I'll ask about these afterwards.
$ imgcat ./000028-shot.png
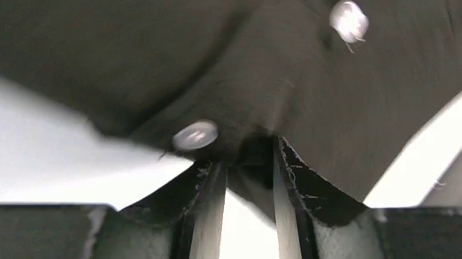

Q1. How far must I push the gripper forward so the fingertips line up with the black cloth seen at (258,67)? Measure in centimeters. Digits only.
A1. 3.2

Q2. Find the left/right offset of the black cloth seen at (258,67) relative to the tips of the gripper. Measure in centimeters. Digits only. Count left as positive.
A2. -0.4

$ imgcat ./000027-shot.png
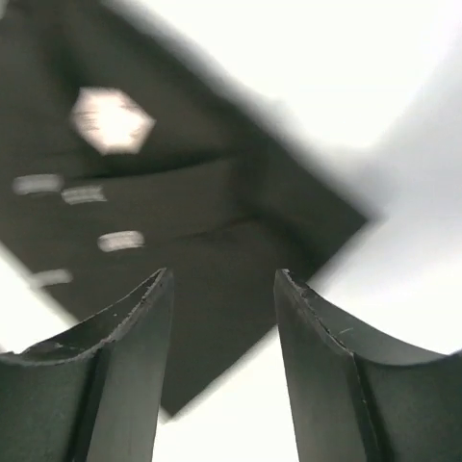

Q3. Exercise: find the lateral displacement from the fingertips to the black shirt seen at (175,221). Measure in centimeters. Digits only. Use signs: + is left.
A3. 3.1

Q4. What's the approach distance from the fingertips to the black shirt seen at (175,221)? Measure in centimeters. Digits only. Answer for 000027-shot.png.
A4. 7.7

